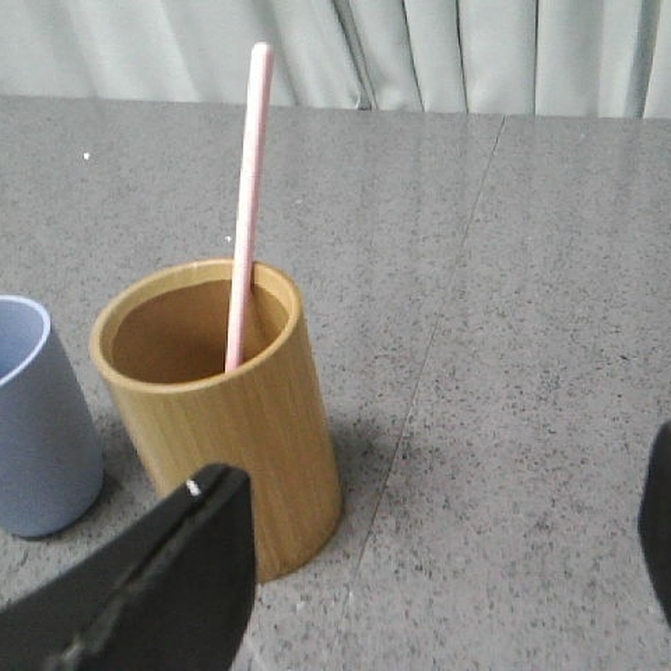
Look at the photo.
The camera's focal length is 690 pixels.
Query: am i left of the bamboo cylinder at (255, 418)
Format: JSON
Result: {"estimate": false}
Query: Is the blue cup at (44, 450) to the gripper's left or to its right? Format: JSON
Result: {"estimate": "left"}
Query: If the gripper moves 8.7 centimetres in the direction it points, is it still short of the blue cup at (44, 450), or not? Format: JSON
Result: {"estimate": true}
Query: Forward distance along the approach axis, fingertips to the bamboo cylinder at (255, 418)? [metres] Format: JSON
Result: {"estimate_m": 0.14}
